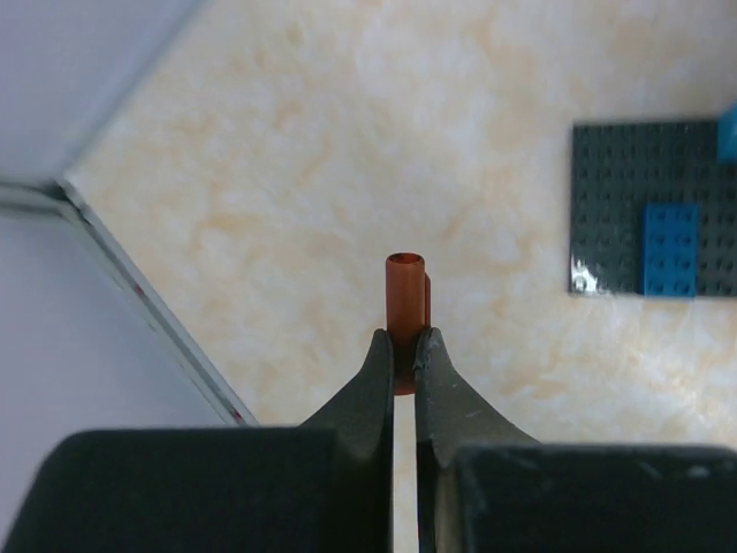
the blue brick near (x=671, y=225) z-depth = 33 cm
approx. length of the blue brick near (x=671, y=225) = 6 cm
